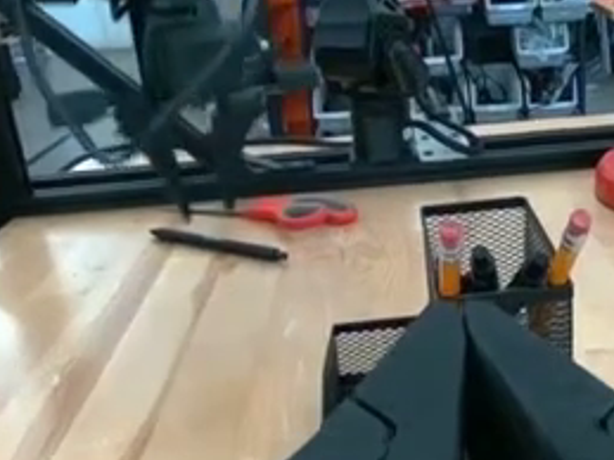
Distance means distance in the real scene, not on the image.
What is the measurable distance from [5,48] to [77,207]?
0.159 metres

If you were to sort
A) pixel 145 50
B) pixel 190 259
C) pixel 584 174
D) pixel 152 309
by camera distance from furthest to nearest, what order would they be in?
pixel 584 174 → pixel 190 259 → pixel 152 309 → pixel 145 50

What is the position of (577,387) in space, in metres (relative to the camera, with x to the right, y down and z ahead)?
(0.027, 0.015, 0.073)

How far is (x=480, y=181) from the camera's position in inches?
27.92

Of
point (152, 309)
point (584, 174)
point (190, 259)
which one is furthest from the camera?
point (584, 174)

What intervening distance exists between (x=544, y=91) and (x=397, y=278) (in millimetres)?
1872

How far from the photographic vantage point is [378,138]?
71.2 centimetres

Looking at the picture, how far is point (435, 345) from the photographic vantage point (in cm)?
8.6

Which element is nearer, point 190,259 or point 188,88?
point 188,88

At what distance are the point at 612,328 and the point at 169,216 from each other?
0.422 metres

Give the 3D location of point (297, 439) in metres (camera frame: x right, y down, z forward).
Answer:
(-0.003, 0.105, 0.391)

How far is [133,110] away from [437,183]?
12.38 inches

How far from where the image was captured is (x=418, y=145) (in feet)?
2.443

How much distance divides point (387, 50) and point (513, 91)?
5.596ft

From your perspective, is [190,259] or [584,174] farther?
[584,174]

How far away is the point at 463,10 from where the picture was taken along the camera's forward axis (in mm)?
2188

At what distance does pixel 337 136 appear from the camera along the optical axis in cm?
81.5

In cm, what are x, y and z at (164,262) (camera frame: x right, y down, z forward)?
(-11.1, 2.5, 62.5)

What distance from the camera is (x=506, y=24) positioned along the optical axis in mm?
2139

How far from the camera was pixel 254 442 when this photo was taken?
394 millimetres

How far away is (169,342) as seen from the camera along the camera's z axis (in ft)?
1.643

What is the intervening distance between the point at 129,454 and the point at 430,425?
14.18 inches

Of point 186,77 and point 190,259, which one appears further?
point 190,259
